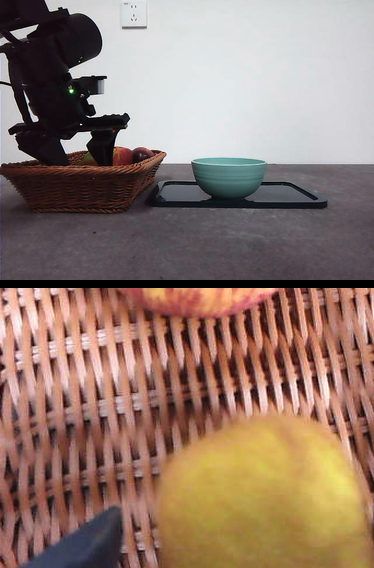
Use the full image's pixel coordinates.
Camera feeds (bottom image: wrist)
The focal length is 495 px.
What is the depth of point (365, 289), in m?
0.171
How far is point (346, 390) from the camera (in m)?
0.166
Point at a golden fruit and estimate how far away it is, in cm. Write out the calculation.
Position in the image: (268, 541)
Opposite edges: (161, 549), (371, 533)
Size in pixels = sqrt((371 - 161)**2 + (549 - 533)**2) = 211 px
Actual size ~ 4.8 cm
Distance = focal length * actual size / size in pixels = 495 * 4.8 / 211 = 11.3 cm
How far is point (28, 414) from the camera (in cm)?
15.6
